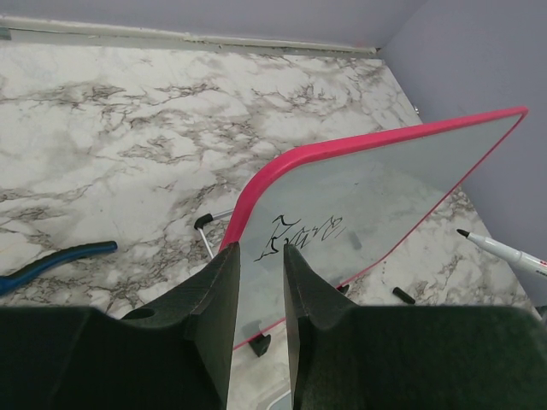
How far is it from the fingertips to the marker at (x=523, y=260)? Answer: Close to 15.7 centimeters.
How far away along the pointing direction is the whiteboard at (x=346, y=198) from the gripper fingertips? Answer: Still 5.6 centimeters.
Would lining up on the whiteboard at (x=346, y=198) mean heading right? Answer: yes
